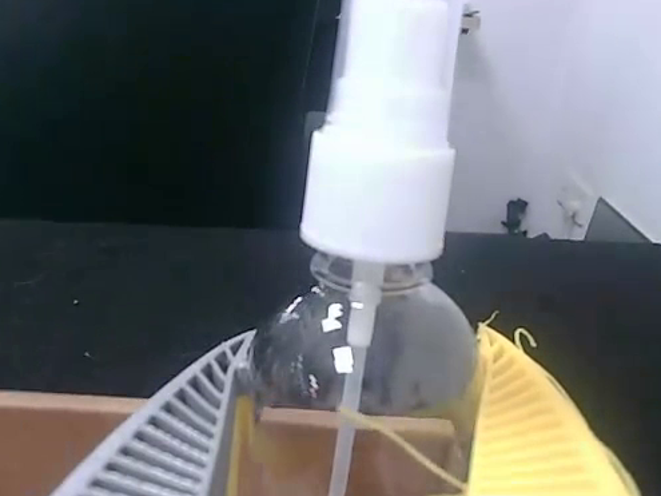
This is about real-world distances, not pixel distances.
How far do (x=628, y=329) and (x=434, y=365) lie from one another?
229mm

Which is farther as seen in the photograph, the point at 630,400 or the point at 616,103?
the point at 616,103

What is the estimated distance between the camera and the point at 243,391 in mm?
109

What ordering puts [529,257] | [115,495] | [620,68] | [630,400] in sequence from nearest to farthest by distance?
[115,495] < [630,400] < [529,257] < [620,68]

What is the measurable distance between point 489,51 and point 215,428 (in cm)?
144.5

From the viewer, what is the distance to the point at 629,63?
3.638ft

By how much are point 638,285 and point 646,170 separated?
0.853 m

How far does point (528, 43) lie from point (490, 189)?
1.185 ft

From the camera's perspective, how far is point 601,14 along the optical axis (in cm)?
119.2

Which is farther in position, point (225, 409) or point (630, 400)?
point (630, 400)

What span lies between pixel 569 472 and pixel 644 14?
1198 mm

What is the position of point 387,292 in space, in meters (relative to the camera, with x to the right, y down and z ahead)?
(0.010, 0.007, 0.102)

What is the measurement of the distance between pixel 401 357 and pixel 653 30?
1158 millimetres

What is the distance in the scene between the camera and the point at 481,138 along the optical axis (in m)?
1.491

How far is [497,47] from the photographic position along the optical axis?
139.0cm

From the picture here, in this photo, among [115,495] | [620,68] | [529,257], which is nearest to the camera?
[115,495]

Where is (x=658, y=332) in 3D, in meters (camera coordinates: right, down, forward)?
(0.160, 0.041, 0.295)

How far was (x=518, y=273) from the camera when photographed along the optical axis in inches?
12.91

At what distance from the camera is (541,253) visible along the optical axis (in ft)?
1.148

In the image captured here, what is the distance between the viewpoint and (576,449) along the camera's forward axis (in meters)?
0.088

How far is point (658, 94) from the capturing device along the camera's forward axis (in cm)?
102.9

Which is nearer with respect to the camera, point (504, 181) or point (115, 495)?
point (115, 495)

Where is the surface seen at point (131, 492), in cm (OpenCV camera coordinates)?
(-2.7, 3.3, 8.3)
